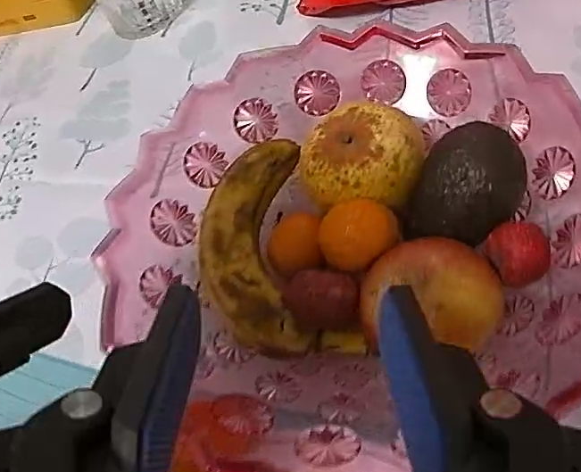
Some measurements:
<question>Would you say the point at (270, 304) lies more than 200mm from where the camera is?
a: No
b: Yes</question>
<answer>b: Yes</answer>
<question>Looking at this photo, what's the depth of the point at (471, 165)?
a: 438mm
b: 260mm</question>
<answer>b: 260mm</answer>
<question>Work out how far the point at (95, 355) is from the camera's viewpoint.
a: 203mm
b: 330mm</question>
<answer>b: 330mm</answer>
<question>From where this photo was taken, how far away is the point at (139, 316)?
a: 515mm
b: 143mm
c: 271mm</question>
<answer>c: 271mm</answer>
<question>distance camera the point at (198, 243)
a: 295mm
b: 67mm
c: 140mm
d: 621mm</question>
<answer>a: 295mm</answer>
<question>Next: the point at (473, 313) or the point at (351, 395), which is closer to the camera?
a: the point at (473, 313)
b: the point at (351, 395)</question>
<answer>a: the point at (473, 313)</answer>
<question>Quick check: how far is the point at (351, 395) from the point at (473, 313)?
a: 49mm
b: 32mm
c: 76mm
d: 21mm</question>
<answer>c: 76mm</answer>
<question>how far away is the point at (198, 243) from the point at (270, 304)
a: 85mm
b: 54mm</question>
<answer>b: 54mm</answer>
